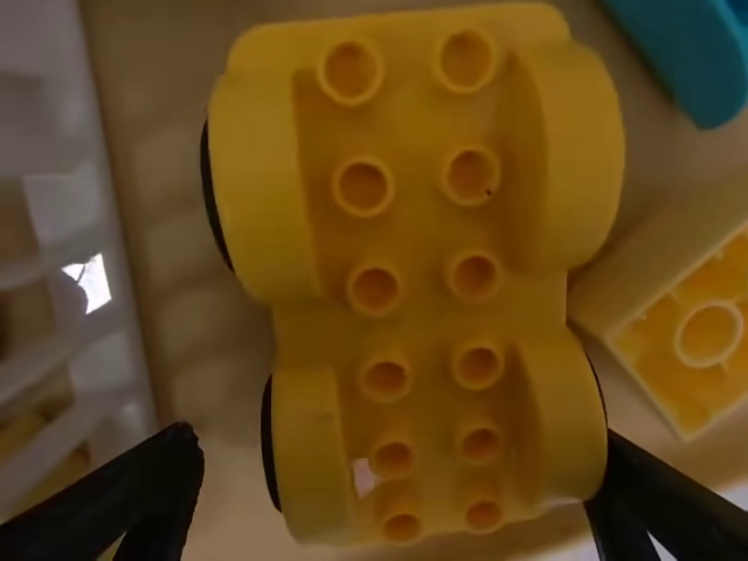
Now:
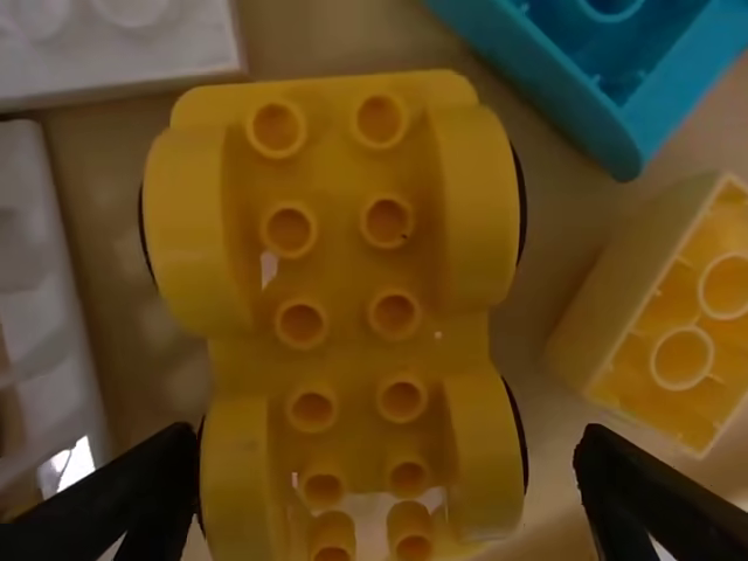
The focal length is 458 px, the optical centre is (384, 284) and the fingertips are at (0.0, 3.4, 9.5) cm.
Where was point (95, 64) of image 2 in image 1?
out of view
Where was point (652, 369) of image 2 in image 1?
[676, 338]
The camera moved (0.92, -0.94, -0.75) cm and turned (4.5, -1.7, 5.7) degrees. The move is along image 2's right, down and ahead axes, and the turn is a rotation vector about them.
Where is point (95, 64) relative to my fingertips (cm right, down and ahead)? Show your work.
Match in image 1: out of view, so can't triangulate
Estimated depth: about 7.8 cm
Right of the camera = (x - centre x) * depth / focal length = (95 - 384) * 7.8 / 458 = -4.9 cm
Down from the camera = (y - centre y) * depth / focal length = (64 - 284) * 7.8 / 458 = -3.7 cm
From the fingertips = (right, down, depth) - fingertips = (-4.9, -3.7, 7.8) - (0.0, 3.4, 9.5) = (-4.9, -7.1, -1.7) cm
Between the fingers? no
